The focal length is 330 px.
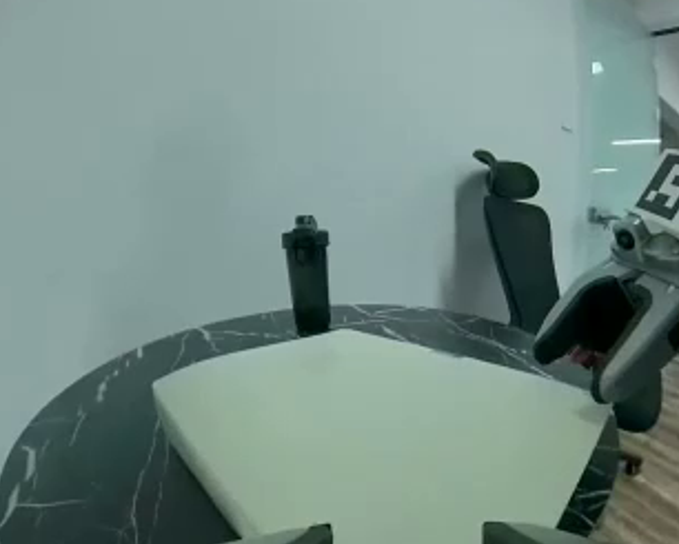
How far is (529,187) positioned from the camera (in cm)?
123.4

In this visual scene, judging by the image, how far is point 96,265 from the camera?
900 millimetres

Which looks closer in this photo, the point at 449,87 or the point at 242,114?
the point at 242,114

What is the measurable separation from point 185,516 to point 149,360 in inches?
17.16

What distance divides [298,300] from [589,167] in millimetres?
1753

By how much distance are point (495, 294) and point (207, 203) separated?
45.85 inches

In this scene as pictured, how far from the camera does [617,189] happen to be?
1.623 metres

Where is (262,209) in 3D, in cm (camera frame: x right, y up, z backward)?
(-23.0, 18.9, -105.2)

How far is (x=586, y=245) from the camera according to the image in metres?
1.557

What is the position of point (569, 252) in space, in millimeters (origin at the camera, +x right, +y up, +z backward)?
(1164, 161, -1518)

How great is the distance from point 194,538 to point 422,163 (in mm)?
1251

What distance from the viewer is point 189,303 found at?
992 mm

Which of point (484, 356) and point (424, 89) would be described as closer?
point (484, 356)

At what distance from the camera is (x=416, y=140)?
1.200 meters

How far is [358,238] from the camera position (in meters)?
1.161

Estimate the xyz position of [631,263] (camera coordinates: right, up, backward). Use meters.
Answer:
(0.223, 0.021, -0.207)

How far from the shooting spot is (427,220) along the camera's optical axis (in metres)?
1.244

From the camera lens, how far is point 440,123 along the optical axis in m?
1.227

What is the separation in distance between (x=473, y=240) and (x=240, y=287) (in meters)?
0.902

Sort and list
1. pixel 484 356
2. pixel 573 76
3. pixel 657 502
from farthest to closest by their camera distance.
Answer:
pixel 573 76, pixel 657 502, pixel 484 356

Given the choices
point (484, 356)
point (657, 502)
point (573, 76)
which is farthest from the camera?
point (573, 76)

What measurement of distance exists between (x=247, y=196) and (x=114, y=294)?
472mm

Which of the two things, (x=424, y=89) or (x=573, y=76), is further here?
(x=573, y=76)
